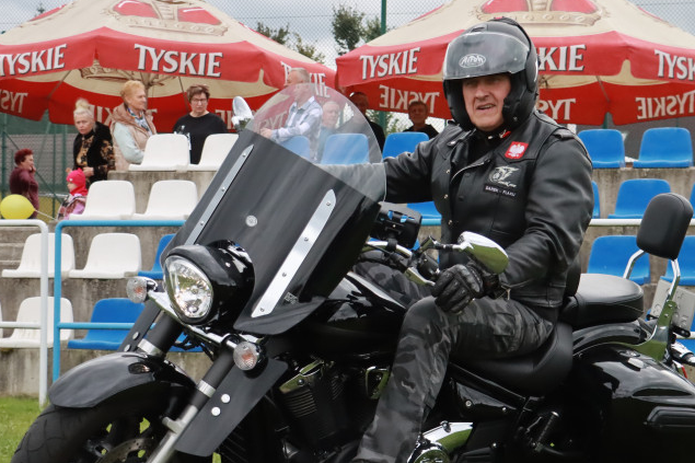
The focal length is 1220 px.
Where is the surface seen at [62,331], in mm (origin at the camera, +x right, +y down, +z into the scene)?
(-1986, 695, 8484)

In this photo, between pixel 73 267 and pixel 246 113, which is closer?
pixel 246 113

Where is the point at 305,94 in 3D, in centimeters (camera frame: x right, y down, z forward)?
(-13, -44, 391)

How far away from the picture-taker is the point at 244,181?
3841mm

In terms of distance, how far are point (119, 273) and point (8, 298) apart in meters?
1.21

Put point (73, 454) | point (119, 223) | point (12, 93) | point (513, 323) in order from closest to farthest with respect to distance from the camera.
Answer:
point (73, 454), point (513, 323), point (119, 223), point (12, 93)

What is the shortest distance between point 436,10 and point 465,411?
335 inches

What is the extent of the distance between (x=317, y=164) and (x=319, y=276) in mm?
349

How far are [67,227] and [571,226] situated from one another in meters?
5.99

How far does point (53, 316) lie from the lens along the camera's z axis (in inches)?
327

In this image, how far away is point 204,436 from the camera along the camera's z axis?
11.4 feet

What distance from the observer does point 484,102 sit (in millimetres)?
4228

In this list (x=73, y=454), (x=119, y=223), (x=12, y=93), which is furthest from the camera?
(x=12, y=93)

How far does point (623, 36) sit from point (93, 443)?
8102mm

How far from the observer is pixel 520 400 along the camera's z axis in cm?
425

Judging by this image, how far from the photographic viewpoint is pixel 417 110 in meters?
11.9

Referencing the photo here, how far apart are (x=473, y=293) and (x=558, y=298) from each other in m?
0.72

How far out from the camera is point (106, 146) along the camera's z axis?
1207cm

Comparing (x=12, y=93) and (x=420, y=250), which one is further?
(x=12, y=93)

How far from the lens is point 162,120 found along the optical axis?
15420mm

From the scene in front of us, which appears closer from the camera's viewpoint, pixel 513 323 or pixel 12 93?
pixel 513 323

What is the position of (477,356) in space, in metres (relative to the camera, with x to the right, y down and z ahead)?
(0.43, 0.42, 4.05)

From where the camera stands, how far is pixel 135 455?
358cm
